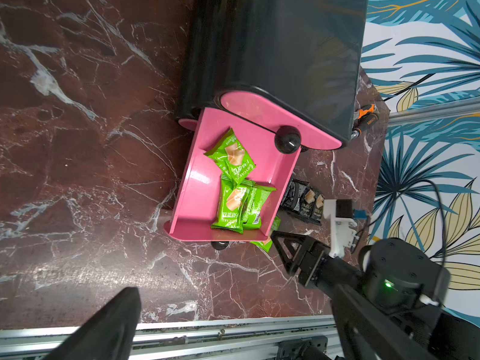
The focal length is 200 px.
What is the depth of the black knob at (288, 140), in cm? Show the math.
True span ≈ 2.9 cm
Edge pixels: (274, 140), (300, 140)
Apparent span = 300 - 274 = 26 px
Depth = focal length · true span / apparent span = 200 · 2.9 / 26 = 22.3 cm
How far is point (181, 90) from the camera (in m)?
0.276
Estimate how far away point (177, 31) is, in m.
0.310
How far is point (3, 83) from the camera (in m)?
0.209
